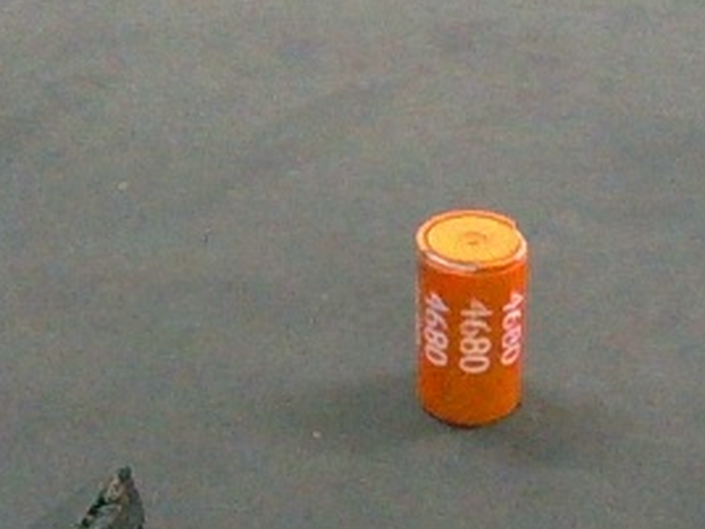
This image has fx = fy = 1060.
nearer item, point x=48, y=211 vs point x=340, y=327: point x=340, y=327
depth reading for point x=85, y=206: 63.7 centimeters
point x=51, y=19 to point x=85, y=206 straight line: 39.1 centimeters
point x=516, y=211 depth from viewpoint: 61.6 centimeters
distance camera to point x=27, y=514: 41.1 centimeters
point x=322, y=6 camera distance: 98.8 centimeters
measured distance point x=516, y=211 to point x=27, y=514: 32.8 centimeters
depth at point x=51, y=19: 96.3 centimeters
